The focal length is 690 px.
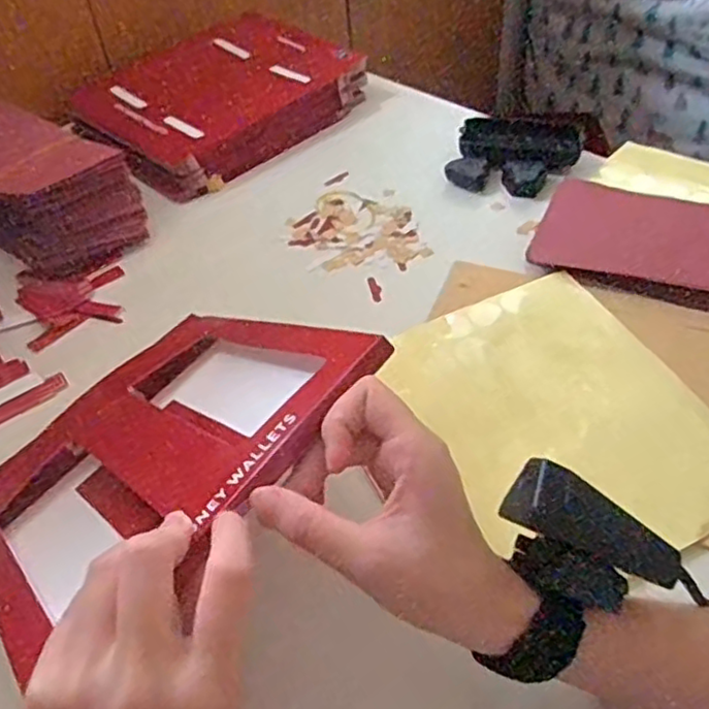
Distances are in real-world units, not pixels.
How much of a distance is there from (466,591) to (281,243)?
0.392 metres

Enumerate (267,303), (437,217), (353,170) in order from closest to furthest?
1. (267,303)
2. (437,217)
3. (353,170)

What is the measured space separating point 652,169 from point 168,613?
620mm

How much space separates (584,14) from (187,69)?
0.917m

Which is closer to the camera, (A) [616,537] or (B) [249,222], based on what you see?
(A) [616,537]

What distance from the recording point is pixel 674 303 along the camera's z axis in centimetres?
50.7

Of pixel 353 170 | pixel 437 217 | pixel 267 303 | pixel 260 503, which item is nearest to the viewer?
pixel 260 503

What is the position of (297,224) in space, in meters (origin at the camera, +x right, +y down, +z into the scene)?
(-0.050, -0.114, 0.612)

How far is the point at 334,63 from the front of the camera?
73.9 cm

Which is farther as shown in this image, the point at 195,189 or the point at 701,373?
the point at 195,189

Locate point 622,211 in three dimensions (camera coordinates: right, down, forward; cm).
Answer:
(22.6, -12.0, 58.2)

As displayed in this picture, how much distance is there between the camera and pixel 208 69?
0.747 metres

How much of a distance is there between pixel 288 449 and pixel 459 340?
9.98 inches

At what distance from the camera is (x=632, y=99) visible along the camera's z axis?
1354 millimetres

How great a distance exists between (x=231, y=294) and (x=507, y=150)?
0.970 ft

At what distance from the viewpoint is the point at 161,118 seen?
0.690 m

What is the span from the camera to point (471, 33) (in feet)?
4.736

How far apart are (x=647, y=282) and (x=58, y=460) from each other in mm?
423

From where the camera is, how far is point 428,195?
24.67 inches

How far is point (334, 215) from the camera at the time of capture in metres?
0.617

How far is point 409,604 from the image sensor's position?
0.860ft

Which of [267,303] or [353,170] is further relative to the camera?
[353,170]

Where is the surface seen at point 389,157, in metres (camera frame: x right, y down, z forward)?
(0.034, -0.190, 0.675)
